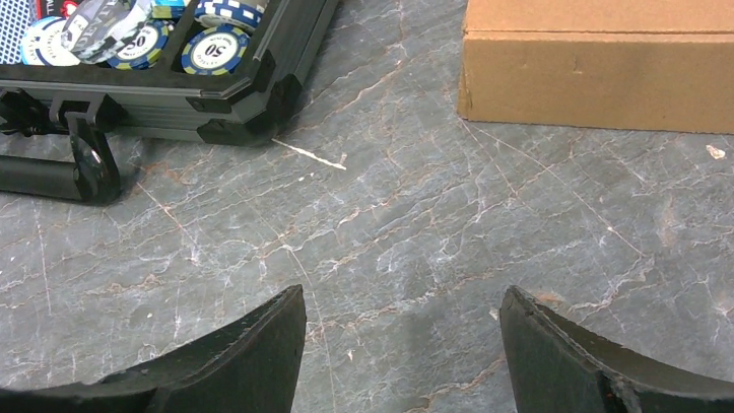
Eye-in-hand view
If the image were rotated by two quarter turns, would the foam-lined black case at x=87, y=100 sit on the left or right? right
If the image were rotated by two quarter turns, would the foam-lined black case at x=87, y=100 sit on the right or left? right
